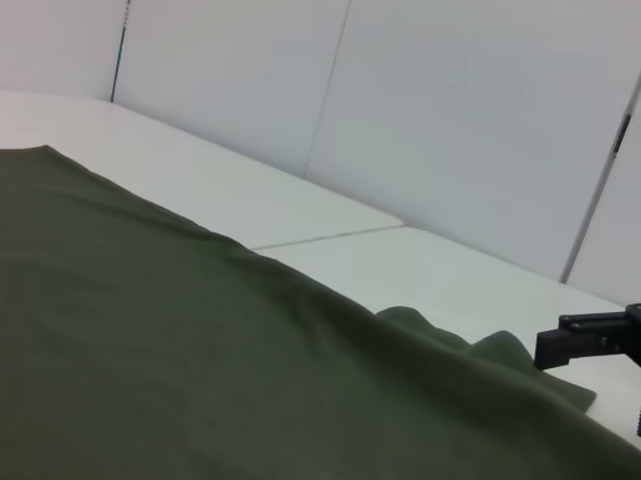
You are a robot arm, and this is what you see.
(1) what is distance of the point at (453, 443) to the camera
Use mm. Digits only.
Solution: 430
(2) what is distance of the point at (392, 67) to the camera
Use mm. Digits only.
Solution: 990
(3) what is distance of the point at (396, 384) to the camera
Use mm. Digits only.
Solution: 480
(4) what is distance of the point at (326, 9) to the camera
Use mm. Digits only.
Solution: 1033
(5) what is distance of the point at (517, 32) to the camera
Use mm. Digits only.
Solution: 900
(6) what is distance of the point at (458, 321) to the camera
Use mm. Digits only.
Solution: 657
